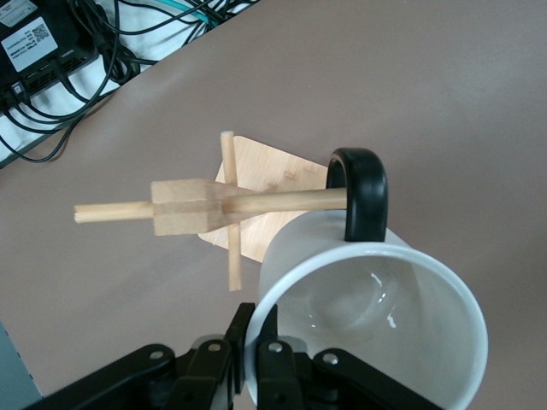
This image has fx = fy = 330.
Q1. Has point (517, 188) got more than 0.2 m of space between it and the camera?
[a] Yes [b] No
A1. [a]

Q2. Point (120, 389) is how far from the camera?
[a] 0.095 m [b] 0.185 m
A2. [a]

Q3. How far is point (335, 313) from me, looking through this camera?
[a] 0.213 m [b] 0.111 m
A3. [a]

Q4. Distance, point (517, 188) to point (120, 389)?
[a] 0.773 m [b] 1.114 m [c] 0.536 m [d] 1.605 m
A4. [c]

